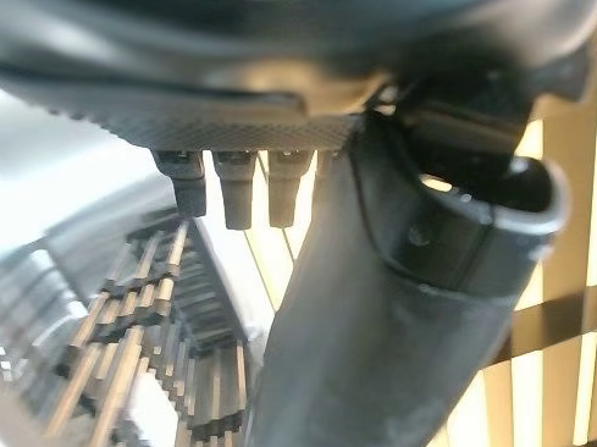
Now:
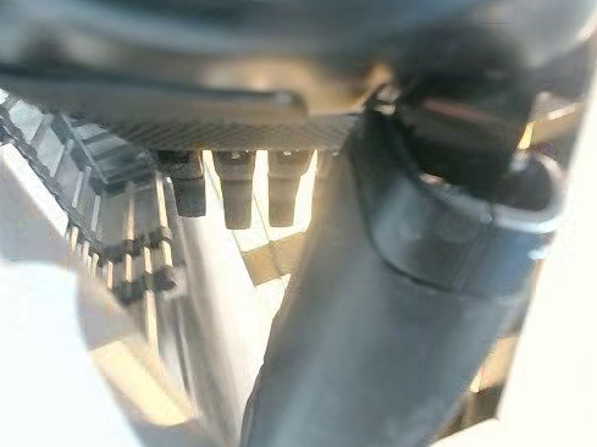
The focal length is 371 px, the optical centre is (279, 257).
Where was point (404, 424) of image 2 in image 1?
on the gripper
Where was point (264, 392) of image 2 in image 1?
on the gripper
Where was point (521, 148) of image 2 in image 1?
on the gripper
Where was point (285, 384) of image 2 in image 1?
on the gripper
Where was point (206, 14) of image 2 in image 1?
on the gripper
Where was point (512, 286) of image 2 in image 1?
on the gripper
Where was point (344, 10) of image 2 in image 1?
on the gripper
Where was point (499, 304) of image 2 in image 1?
on the gripper
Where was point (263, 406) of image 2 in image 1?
on the gripper
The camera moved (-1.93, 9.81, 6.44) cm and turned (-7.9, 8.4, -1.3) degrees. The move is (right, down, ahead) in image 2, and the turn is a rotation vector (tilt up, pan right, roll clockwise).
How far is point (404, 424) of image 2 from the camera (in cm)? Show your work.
Same point in image 1: it moves with the camera, so can't triangulate
Depth by eye ≈ 6.2 cm
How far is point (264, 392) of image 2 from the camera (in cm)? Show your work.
Same point in image 1: it moves with the camera, so can't triangulate
Depth by eye ≈ 7.3 cm
